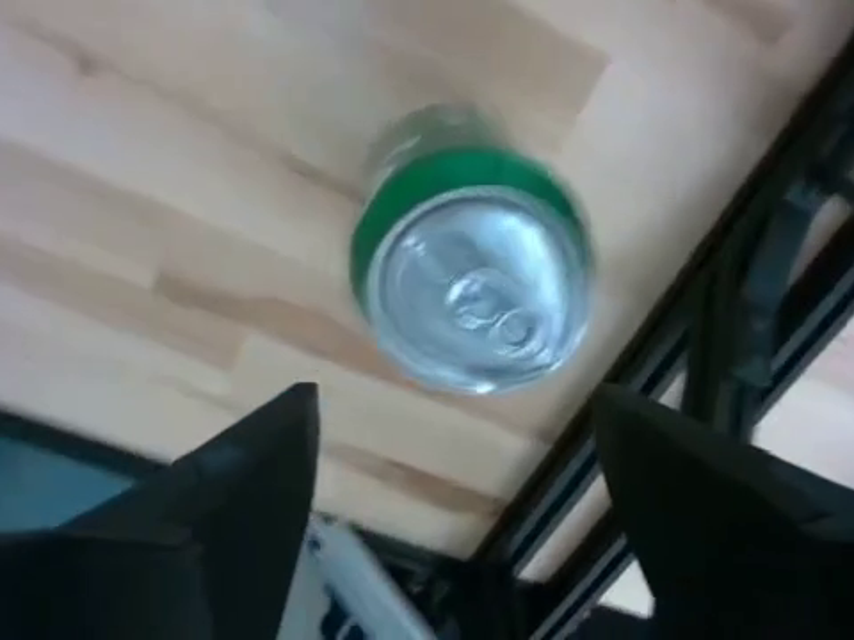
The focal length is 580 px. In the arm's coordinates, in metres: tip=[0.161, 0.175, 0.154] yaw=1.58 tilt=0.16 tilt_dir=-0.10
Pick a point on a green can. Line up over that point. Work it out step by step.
Green can: at (470, 269)
Where the gripper would land: (463, 320)
Gap right in the picture ~ 0.001 m
Gap up in the picture ~ 0.012 m
Picture right, in the arm's axes = (cos(yaw), sin(yaw)) = (cos(1.58), sin(1.58)) = (-0.009, 1.000)
Picture up, in the arm's axes = (-sin(yaw), cos(yaw)) = (-1.000, -0.009)
Move = gap right * picture right + gap up * picture up = 0.001 * (-0.009, 1.000) + 0.012 * (-1.000, -0.009) = (-0.012, 0.001) m
New position = tip + move = (0.161, 0.175) + (-0.012, 0.001) = (0.149, 0.176) m
Length of the move = sqrt((-0.012)**2 + 0.001**2) = 0.012 m
Lined up before the move (within 0.02 m)? 0.012 < 0.02, so yes
